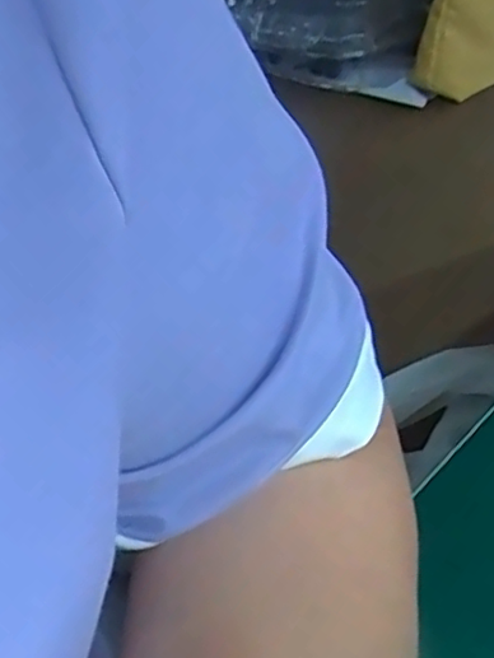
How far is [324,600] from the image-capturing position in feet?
0.695

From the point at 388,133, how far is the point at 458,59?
11.3 cm

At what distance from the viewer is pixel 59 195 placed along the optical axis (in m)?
0.143

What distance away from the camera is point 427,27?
676mm

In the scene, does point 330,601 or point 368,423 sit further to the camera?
point 368,423

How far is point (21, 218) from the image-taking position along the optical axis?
143 millimetres

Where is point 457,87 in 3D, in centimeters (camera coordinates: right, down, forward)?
(18.7, -21.6, 68.2)

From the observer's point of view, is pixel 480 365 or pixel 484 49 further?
pixel 480 365

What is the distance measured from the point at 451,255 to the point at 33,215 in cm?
71.8

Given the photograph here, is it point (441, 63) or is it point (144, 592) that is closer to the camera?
point (144, 592)

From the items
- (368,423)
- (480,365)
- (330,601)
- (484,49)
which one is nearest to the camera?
(330,601)

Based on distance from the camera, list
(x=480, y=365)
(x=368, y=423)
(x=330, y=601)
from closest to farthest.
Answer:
(x=330, y=601)
(x=368, y=423)
(x=480, y=365)

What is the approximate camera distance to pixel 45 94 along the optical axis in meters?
0.139

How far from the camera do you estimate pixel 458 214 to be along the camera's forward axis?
773 mm

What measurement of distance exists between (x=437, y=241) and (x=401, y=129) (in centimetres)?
13.1

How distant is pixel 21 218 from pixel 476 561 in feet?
1.793

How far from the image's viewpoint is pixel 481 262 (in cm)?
79.2

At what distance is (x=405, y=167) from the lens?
2.526 feet

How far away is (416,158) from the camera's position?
29.85 inches

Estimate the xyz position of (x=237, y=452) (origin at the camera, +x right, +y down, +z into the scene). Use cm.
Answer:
(-0.3, 3.6, 22.1)

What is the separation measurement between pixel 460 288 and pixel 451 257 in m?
0.041

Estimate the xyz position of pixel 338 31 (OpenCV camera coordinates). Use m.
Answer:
(0.080, -0.265, 0.674)
